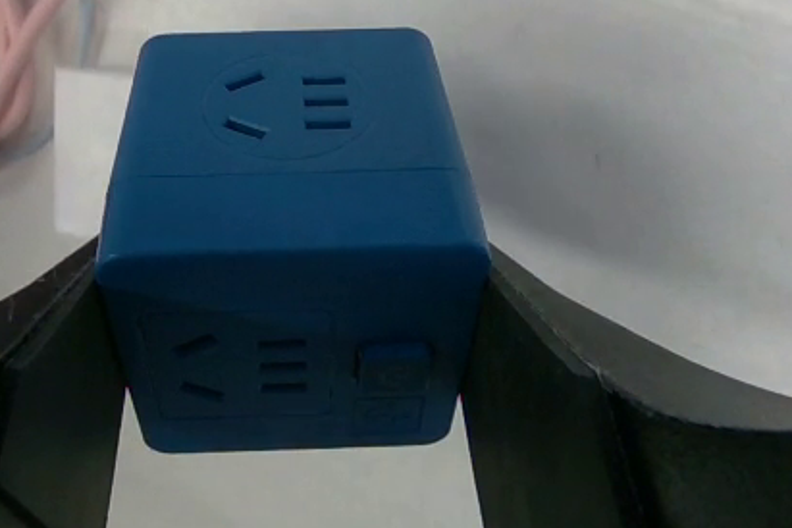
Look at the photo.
Edge to edge, how wide is the blue cube seen at (293, 270)? Use mm.
Answer:
Close to 56mm.
